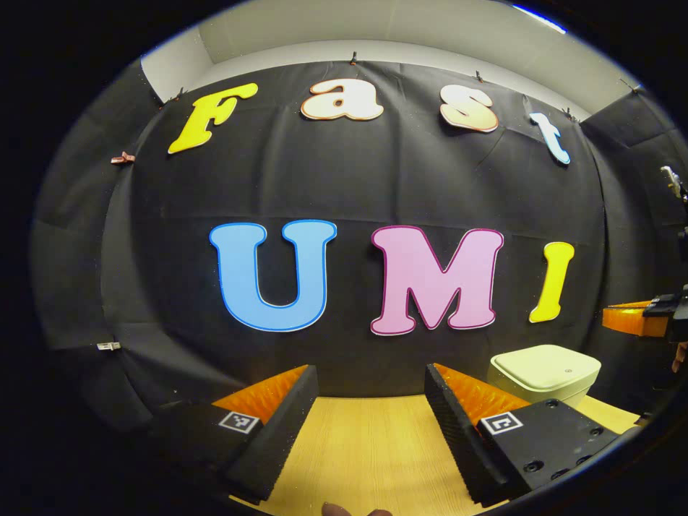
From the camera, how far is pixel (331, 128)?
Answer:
~20.8 inches
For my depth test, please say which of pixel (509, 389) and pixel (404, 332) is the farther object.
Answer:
pixel (404, 332)
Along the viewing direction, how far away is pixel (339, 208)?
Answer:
~20.8 inches
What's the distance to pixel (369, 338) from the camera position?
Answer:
~21.6 inches
